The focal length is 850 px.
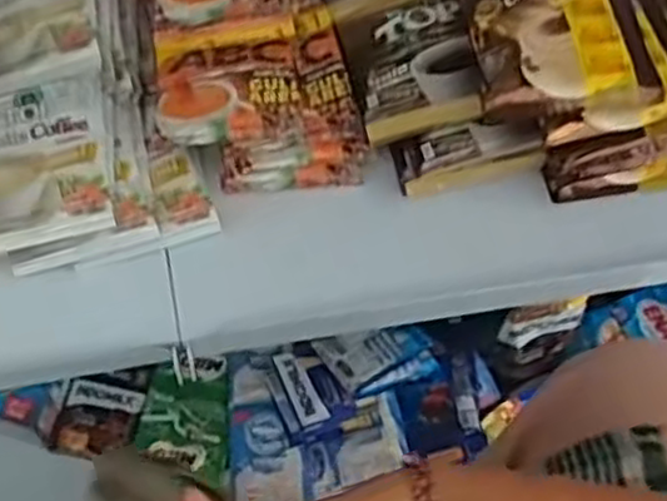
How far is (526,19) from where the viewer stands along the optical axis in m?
0.464

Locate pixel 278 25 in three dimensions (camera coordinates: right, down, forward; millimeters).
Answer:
(-34, -135, 516)

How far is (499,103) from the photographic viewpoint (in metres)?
0.446

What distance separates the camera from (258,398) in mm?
807

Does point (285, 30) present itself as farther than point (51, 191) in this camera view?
Yes

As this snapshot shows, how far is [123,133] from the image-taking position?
0.488 m

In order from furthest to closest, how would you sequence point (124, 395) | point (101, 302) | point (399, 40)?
point (124, 395) → point (101, 302) → point (399, 40)

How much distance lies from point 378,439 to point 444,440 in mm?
61

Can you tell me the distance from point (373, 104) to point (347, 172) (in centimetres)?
5.2

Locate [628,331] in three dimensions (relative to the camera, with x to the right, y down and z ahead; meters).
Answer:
(0.282, 0.078, 0.842)

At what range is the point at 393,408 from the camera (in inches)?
32.10

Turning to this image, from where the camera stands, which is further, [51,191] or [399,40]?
[399,40]

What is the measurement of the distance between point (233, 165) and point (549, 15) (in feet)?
0.620

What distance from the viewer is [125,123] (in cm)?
49.4

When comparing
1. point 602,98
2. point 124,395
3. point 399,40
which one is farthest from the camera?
point 124,395

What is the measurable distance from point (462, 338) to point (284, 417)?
189 mm

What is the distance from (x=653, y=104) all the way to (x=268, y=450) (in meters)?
0.484

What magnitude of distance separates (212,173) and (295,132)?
0.273ft

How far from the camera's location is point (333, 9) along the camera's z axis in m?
0.535

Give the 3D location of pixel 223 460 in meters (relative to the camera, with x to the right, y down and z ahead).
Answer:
(-0.106, 0.202, 0.804)

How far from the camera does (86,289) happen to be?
698mm

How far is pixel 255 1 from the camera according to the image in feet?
1.712

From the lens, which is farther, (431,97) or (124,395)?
(124,395)
